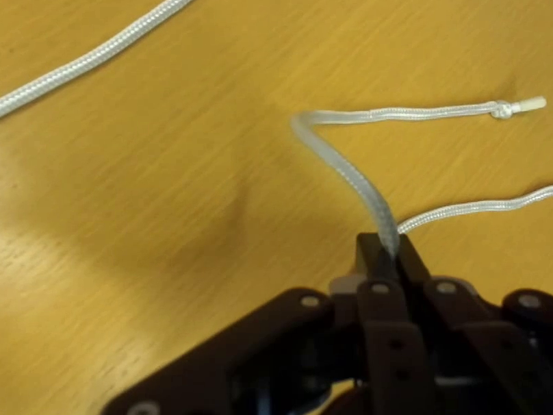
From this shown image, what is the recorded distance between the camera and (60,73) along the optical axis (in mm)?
215

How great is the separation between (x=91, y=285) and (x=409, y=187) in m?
0.172

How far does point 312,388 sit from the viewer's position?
0.123 metres

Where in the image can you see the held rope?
(346, 170)

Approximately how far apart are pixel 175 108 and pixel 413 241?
0.148 metres

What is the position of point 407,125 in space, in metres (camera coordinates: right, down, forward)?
(0.074, -0.046, 0.281)

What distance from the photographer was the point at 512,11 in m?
0.311

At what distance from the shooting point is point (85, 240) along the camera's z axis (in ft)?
0.728

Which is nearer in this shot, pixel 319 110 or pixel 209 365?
pixel 209 365

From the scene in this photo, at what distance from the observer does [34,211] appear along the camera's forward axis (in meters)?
0.215

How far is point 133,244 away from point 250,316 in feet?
0.419

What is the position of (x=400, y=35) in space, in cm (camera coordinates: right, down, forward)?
(7.0, -9.8, 28.1)

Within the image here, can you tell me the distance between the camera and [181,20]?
23.8cm

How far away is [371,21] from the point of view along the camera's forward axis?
0.274 metres

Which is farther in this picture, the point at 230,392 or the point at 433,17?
the point at 433,17

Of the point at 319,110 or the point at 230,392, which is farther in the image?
the point at 319,110

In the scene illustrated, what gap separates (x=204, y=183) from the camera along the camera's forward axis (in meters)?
0.240

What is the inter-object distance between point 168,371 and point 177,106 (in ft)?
0.532
